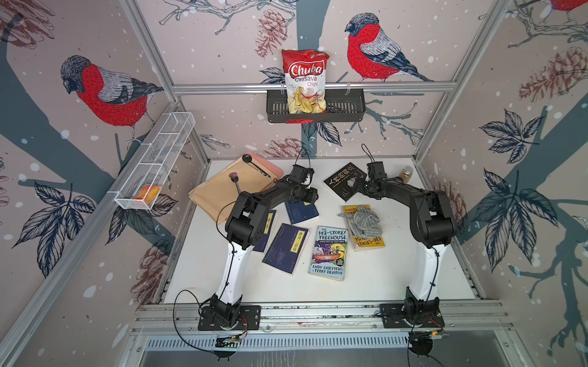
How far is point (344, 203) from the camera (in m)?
1.04
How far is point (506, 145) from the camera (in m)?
0.74
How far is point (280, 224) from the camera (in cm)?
97.3
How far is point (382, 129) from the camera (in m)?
1.18
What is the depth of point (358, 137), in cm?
120.8
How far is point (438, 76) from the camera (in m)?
0.95
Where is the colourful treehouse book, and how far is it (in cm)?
(329, 244), 88.9 cm
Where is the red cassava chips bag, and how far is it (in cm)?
(305, 81), 83.3 cm
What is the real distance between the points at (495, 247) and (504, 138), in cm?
38.5
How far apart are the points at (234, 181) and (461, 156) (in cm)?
104.1
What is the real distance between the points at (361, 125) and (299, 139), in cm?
33.2
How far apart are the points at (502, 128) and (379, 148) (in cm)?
54.0
